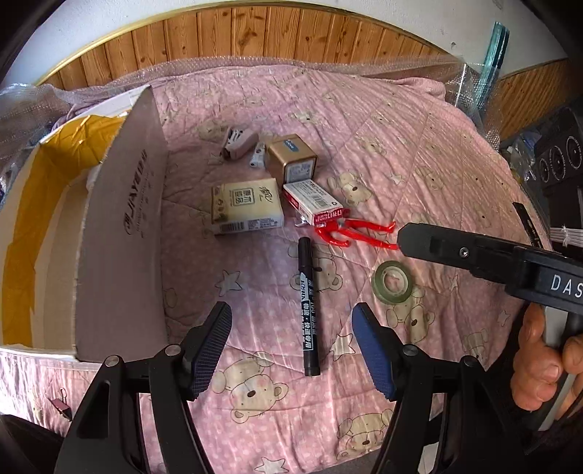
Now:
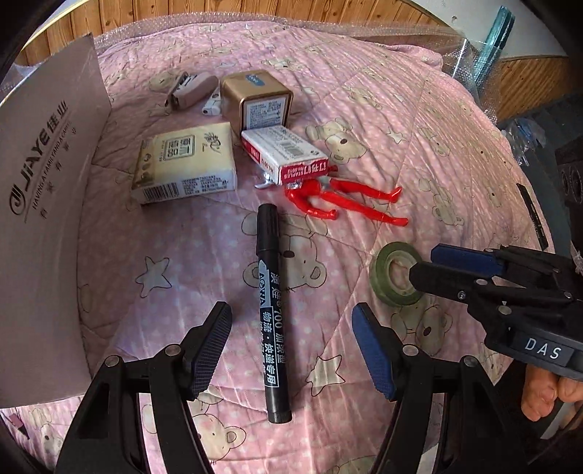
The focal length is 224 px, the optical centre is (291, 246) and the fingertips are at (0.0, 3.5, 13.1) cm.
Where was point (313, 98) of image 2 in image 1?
[331, 151]
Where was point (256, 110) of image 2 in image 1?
[293, 170]
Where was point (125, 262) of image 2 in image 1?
[206, 273]
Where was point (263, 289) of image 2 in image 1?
[303, 290]
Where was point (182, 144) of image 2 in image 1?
[245, 194]
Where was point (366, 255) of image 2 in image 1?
[369, 270]
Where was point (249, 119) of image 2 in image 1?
[289, 176]
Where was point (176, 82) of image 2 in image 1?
[225, 136]
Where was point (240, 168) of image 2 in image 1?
[285, 213]
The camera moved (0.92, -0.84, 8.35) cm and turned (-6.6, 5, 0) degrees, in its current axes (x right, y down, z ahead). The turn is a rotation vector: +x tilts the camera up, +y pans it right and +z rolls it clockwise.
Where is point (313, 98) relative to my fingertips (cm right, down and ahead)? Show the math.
Match in image 1: (331, 151)
Lens distortion: too large to triangulate
Depth by eye ≈ 22.3 cm
Right of the camera ≈ 2.6 cm
Down from the camera ≈ -17.5 cm
From the fingertips = (right, down, depth) - fingertips = (2.6, -17.5, 22.3) - (0.0, 3.5, 13.1) = (2.6, -21.0, 9.2) cm
Between the fingers? no
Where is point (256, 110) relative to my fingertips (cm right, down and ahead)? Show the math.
Match in image 1: (293, 170)
Lens distortion: too large to triangulate
Depth by eye ≈ 15.3 cm
Right of the camera ≈ -2.8 cm
Down from the camera ≈ -10.9 cm
From the fingertips = (right, down, depth) - fingertips = (-2.8, -10.9, 15.3) - (0.0, 3.5, 13.1) = (-2.8, -14.4, 2.2) cm
Between the fingers? no
